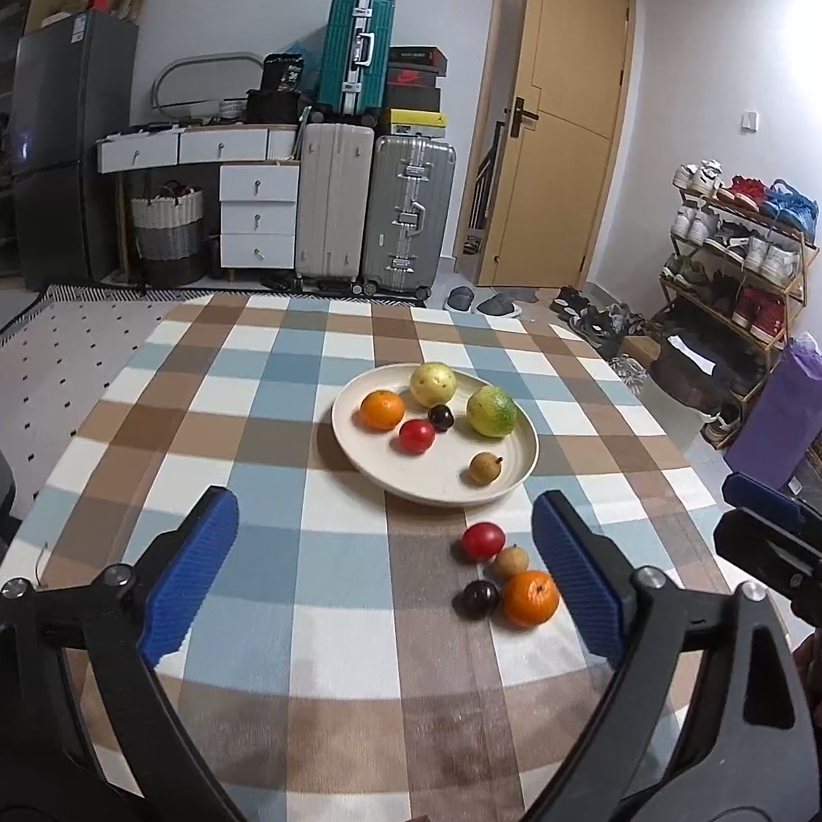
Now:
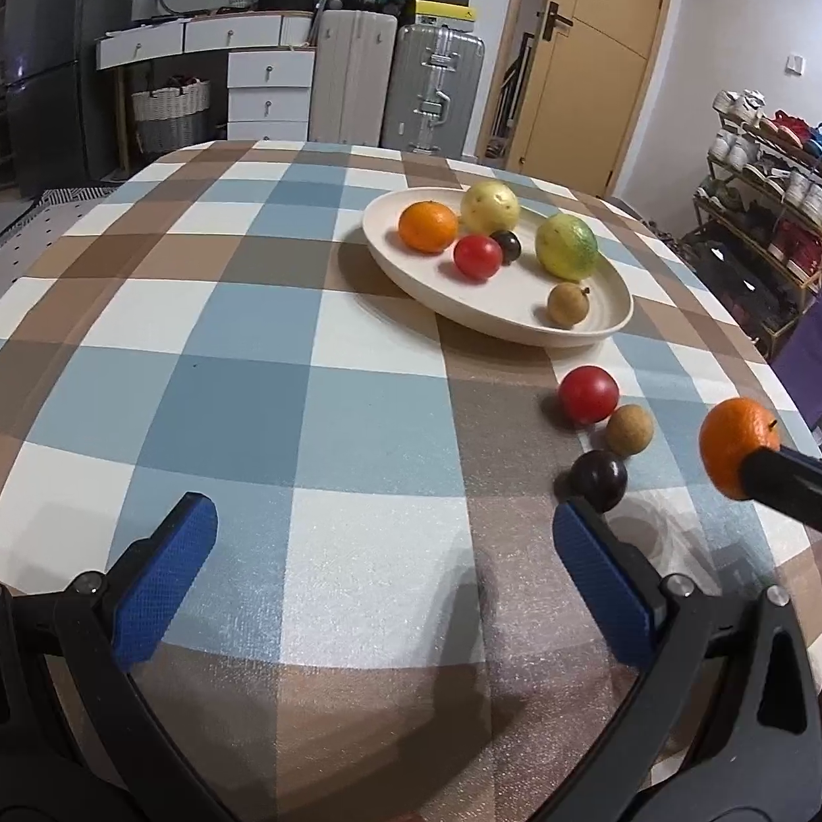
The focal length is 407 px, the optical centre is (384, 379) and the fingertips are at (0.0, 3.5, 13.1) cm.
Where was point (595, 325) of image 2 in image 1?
[506, 479]
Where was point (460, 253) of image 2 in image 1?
[403, 434]
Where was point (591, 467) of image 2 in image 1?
[473, 591]
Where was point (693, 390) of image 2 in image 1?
[592, 515]
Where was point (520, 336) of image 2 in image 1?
[437, 504]
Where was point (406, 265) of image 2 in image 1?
[364, 447]
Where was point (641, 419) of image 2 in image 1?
[516, 557]
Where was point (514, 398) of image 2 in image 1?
[433, 545]
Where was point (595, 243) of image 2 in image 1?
[514, 406]
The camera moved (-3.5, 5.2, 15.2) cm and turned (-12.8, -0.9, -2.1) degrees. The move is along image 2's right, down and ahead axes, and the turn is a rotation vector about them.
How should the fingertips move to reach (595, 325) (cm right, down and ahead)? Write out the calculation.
Match in image 1: (506, 479)
Lens distortion: too large to triangulate
Depth ~ 24.7 cm
Right of the camera ~ 14.3 cm
Down from the camera ~ -3.6 cm
Offset = (right, down, depth) - fingertips = (14.3, -3.6, 24.7) - (0.0, 3.5, 13.1) = (14.3, -7.1, 11.6) cm
Between the fingers? no
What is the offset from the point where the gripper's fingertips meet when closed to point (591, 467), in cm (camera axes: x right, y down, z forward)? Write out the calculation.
Match in image 1: (473, 591)
Lens distortion: too large to triangulate
Depth ~ 14.9 cm
Right of the camera ~ 8.5 cm
Down from the camera ~ 3.6 cm
Offset = (right, down, depth) - fingertips = (8.5, 3.6, 14.9) - (0.0, 3.5, 13.1) = (8.5, 0.1, 1.8) cm
Between the fingers? no
